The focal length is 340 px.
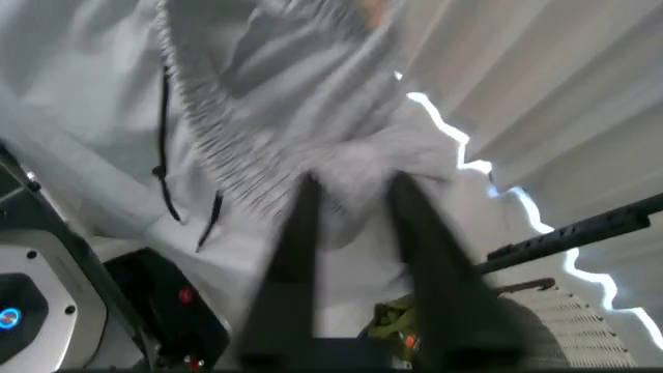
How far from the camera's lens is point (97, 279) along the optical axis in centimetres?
30.2

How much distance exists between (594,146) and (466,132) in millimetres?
451

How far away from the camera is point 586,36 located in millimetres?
924

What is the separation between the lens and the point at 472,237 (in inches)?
49.56

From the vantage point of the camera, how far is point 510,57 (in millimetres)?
1103

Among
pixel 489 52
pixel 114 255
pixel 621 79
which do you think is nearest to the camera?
pixel 114 255

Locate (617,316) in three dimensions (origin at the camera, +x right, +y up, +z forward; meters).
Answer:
(1.125, -0.508, 1.284)

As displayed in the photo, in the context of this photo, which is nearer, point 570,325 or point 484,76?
point 570,325

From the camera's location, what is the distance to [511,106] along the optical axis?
3.896 ft

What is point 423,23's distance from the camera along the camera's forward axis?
1.263 m

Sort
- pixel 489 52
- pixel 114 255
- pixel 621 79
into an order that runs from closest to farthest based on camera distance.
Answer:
pixel 114 255 → pixel 621 79 → pixel 489 52

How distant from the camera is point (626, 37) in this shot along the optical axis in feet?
2.830

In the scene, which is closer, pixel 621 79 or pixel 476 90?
pixel 621 79

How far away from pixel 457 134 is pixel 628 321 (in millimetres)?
981

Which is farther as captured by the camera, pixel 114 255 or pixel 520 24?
pixel 520 24

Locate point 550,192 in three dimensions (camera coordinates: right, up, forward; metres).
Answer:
(0.853, -0.024, 1.276)

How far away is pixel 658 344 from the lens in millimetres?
1275

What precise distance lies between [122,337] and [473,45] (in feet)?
4.215

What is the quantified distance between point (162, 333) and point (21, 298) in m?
0.462

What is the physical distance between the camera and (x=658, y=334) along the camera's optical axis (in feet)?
4.183

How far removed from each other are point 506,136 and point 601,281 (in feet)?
2.310

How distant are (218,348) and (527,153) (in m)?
1.187

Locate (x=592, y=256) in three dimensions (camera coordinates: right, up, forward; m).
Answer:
(1.024, -0.274, 1.285)
